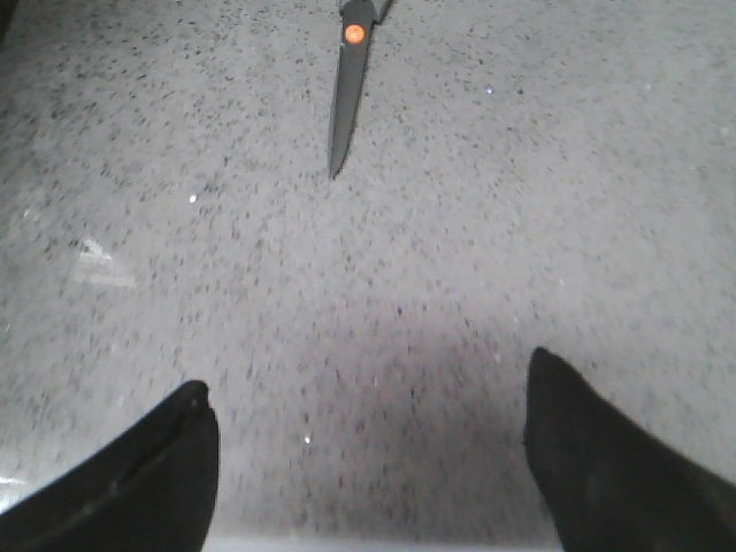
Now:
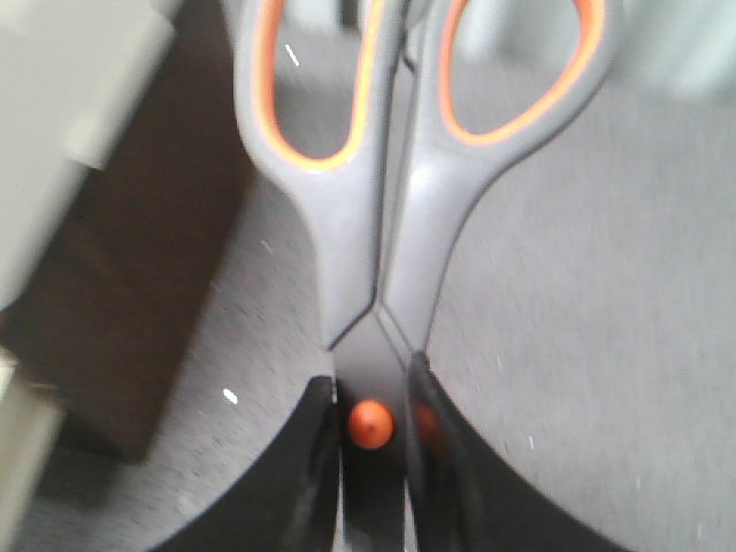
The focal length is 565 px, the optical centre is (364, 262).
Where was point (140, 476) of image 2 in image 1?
out of view
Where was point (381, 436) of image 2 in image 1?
moved
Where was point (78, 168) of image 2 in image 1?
out of view
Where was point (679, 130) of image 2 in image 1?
out of view
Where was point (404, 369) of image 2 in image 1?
moved
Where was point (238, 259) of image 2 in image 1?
out of view
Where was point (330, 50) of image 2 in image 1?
out of view
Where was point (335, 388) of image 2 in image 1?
on the gripper
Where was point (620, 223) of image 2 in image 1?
out of view
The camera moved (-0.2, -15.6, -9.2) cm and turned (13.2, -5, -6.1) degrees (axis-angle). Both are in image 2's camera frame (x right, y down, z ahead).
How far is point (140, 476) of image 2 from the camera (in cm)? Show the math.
Same point in image 1: out of view, so can't triangulate
Estimated depth ≈ 37.8 cm
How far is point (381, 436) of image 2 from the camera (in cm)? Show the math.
Same point in image 1: it moved, so can't triangulate
Estimated depth ≈ 10.6 cm
